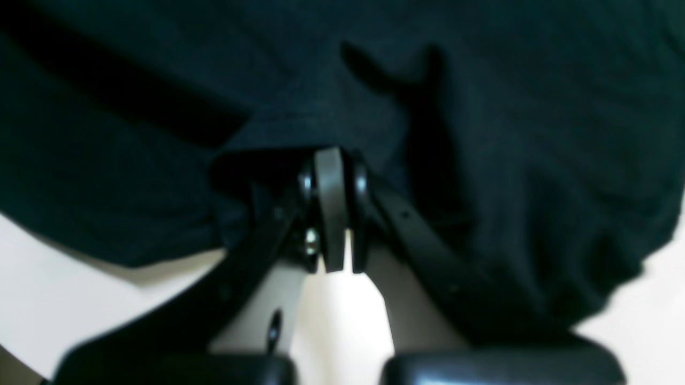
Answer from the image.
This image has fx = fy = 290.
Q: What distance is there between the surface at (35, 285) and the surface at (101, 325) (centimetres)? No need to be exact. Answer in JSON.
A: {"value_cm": 4}
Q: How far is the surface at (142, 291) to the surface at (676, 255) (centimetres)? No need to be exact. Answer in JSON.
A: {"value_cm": 46}
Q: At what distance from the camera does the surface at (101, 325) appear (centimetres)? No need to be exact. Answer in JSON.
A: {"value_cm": 16}
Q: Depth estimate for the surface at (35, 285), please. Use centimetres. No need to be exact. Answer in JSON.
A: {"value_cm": 15}
